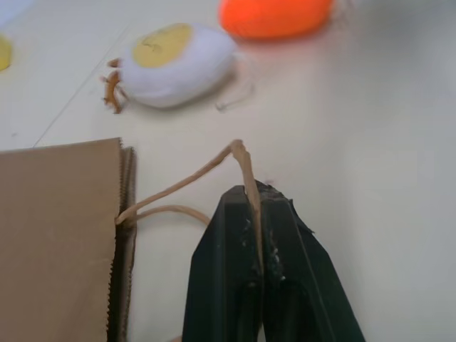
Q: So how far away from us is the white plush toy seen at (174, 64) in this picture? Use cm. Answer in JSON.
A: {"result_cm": 19.4}
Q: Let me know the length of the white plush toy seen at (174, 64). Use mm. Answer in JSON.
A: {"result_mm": 110}
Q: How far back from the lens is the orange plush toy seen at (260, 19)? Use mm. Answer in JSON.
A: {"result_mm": 218}
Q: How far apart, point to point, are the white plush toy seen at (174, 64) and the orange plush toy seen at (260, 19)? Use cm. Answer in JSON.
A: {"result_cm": 8.0}
